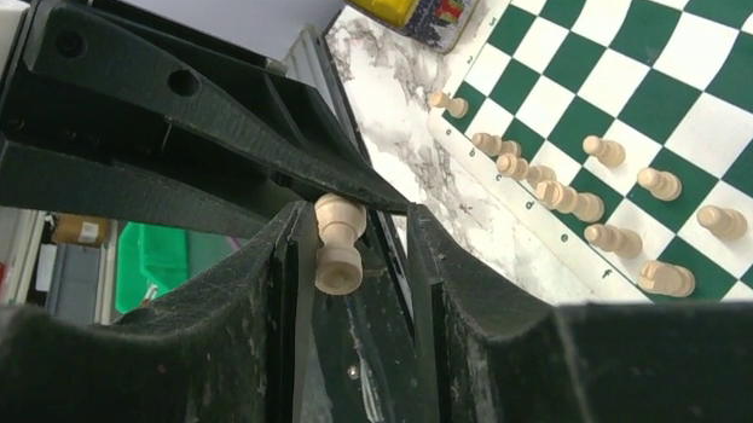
Should the end effector go left or right so it's aligned with the board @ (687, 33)?
right
how far do the fingers have to go forward to get to the board
roughly 169 millimetres
